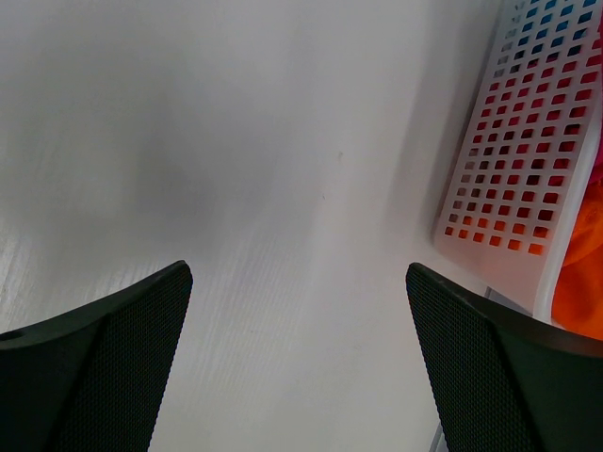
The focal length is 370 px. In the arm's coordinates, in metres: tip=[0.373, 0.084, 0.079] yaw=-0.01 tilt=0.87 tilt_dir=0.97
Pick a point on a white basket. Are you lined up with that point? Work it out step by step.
White basket: at (530, 145)
Going straight down, the gripper lands at: (232, 239)
Offset right in the picture ≈ 0.174 m
Offset up in the picture ≈ 0.053 m
Picture right, in the arm's axes = (cos(yaw), sin(yaw)) = (cos(-0.01), sin(-0.01)) = (1.000, -0.010)
Picture up, in the arm's axes = (-sin(yaw), cos(yaw)) = (0.010, 1.000)
Move = offset right × picture right + offset up × picture up = 0.174 × (1.000, -0.010) + 0.053 × (0.010, 1.000) = (0.175, 0.051) m
Target = tip + move = (0.373, 0.084) + (0.175, 0.051) = (0.548, 0.135) m
Length of the move = √(0.175² + 0.051²) = 0.182 m
Lined up (within 0.02 m)? 0.182 ≥ 0.02, so no
